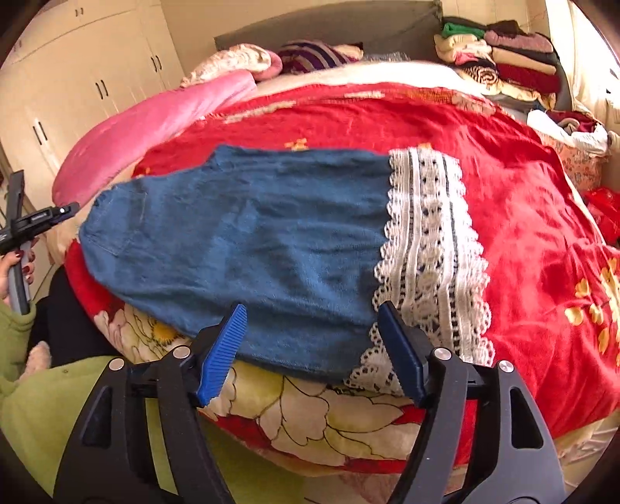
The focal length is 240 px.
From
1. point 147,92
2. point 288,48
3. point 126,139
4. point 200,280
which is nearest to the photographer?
point 200,280

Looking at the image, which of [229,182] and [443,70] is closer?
[229,182]

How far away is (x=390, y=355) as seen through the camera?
0.293 feet

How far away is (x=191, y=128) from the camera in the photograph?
58.7cm

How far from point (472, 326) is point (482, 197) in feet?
0.477

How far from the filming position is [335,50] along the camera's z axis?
121.8 cm

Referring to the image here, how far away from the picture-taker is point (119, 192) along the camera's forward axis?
0.292m

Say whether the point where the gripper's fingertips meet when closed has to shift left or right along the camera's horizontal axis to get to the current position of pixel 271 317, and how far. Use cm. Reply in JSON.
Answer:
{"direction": "left", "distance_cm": 2.5}

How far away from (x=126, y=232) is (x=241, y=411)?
278 millimetres

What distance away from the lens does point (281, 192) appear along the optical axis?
0.221m

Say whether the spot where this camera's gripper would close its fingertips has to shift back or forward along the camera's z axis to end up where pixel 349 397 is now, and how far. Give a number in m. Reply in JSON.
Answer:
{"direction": "back", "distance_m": 0.022}

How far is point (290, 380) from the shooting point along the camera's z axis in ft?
0.408

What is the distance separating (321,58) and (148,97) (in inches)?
77.52

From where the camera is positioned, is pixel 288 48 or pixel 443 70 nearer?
pixel 443 70

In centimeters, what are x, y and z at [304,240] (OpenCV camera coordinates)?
(-0.4, -0.6, 17.6)

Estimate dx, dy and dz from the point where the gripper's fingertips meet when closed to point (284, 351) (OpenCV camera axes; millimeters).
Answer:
(-16, 24, 1)

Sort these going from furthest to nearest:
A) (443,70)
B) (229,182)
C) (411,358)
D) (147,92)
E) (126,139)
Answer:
(147,92), (443,70), (126,139), (229,182), (411,358)

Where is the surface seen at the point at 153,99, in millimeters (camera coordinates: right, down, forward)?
(-741, -707, 792)

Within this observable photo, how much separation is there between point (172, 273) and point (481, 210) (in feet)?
0.901

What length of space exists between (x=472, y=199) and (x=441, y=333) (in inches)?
5.67

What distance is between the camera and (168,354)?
0.228ft

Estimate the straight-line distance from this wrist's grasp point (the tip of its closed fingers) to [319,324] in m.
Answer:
0.010

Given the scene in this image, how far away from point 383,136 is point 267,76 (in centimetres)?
142.9

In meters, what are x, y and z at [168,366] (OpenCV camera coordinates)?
(-0.048, 0.040, 0.064)

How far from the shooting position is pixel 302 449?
0.331 ft

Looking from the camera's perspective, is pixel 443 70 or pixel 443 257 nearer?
pixel 443 257

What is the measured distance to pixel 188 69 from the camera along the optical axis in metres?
2.032
